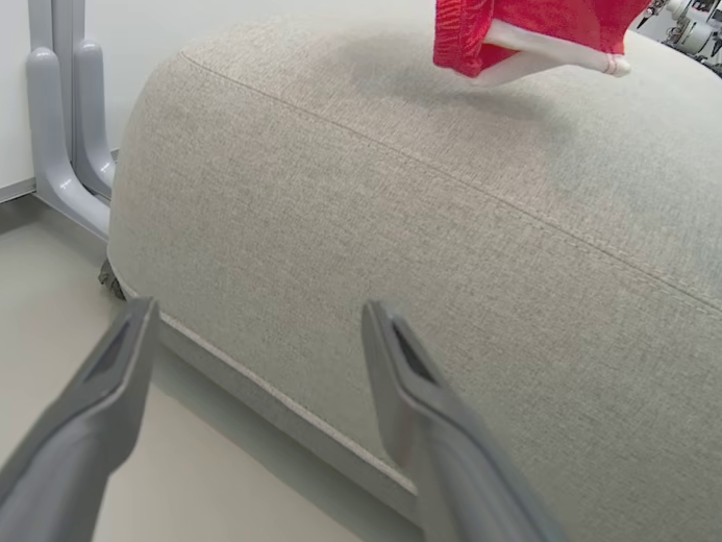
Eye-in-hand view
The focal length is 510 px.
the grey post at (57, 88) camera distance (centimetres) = 53.4
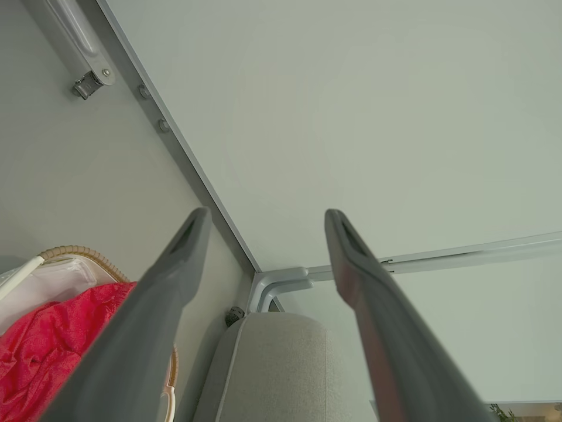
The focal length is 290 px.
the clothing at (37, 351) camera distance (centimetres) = 30.9
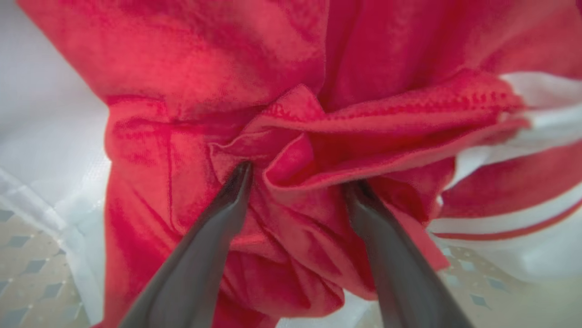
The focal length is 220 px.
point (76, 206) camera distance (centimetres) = 10.3
